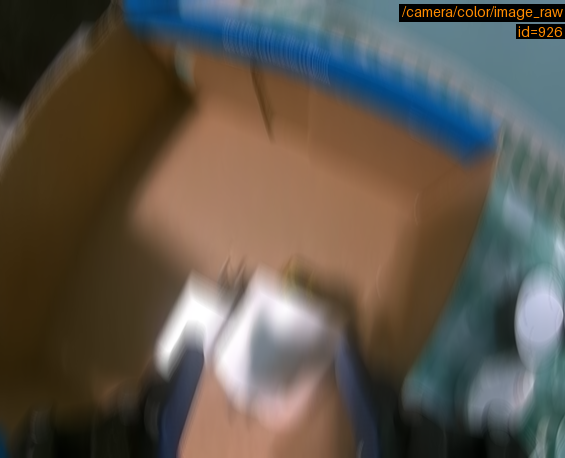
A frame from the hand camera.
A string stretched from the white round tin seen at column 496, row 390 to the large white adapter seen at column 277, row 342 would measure 16.5 centimeters.
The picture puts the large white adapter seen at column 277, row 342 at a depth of 16.9 centimeters.
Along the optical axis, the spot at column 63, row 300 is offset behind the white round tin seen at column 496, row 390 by 5.7 centimeters.
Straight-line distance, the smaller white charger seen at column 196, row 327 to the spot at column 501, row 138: 18.1 centimeters.
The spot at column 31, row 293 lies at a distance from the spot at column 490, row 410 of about 36.0 centimeters.
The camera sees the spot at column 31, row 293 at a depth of 18.4 centimeters.
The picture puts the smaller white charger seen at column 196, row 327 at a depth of 16.5 centimeters.
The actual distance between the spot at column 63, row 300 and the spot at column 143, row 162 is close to 14.0 centimeters.
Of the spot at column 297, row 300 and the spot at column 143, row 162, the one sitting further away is the spot at column 143, row 162.
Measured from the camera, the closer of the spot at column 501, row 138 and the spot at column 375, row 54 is the spot at column 501, row 138.
